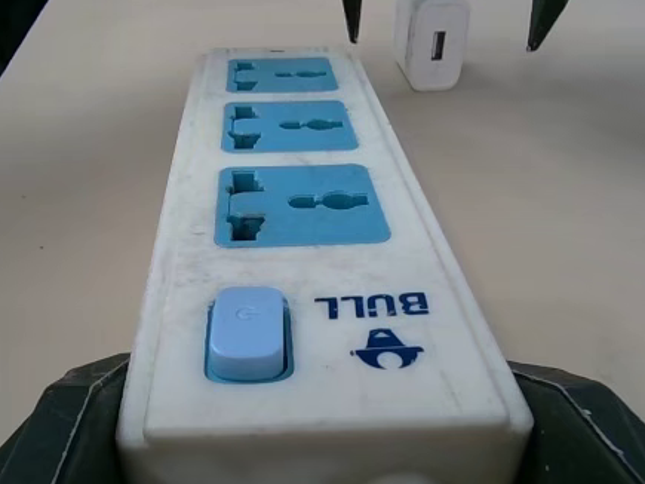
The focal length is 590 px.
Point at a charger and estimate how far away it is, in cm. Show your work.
Position in the image: (427, 37)
Edges: (395, 33), (467, 33)
Apparent size = 467 - 395 = 72 px
Actual size ≈ 2.9 cm
Distance = focal length · actual size / apparent size = 590 · 2.9 / 72 = 23.8 cm
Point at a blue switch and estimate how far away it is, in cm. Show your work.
Position in the image: (246, 334)
Edges: (208, 334), (289, 334)
Apparent size = 289 - 208 = 81 px
Actual size ≈ 1.1 cm
Distance = focal length · actual size / apparent size = 590 · 1.1 / 81 = 8.0 cm
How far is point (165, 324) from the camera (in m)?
0.087
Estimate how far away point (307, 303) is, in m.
0.090
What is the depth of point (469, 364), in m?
0.079
